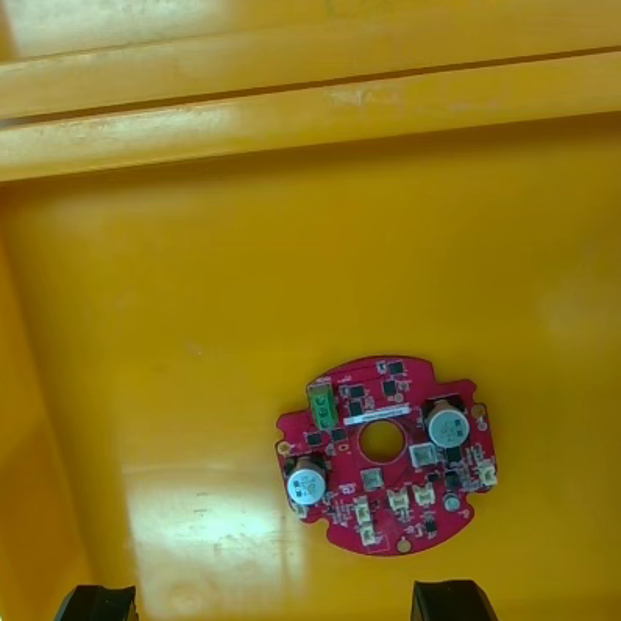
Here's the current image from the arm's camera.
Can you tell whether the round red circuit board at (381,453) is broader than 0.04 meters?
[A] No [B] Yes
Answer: B
